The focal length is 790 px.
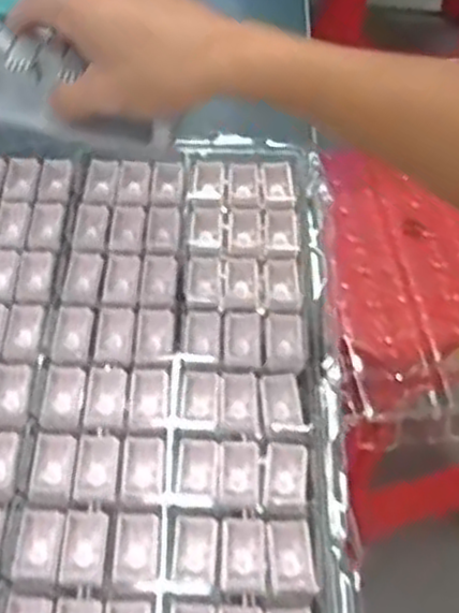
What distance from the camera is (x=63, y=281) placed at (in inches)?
19.94

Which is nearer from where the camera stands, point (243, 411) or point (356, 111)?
point (356, 111)

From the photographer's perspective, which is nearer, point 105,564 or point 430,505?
point 105,564

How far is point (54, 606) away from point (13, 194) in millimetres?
275

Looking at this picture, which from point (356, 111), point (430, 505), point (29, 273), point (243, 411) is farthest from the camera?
point (430, 505)

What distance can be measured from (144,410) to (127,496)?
0.05m

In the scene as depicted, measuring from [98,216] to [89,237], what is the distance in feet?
0.07

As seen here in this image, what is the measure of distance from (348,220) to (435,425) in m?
0.25

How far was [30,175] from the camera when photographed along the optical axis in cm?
55.5

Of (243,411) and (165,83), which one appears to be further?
(243,411)

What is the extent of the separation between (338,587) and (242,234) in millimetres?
236

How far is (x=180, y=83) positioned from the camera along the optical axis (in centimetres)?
40.5

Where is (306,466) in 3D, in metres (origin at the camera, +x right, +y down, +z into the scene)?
(0.041, 0.086, 0.444)

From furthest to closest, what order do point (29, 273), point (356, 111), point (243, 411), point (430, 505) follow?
point (430, 505) → point (29, 273) → point (243, 411) → point (356, 111)

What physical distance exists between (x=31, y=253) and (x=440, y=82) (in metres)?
0.28

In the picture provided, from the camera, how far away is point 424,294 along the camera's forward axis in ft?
2.73

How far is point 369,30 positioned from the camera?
6.224 feet

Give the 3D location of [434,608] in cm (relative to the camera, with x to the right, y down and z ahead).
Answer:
(26.1, 38.2, 107.2)

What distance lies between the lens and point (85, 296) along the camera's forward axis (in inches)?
19.74

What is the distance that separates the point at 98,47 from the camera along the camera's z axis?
41.4cm

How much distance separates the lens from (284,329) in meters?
0.49

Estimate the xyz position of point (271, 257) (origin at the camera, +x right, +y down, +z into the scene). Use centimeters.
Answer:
(2.7, -3.3, 52.1)

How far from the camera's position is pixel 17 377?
0.47 metres
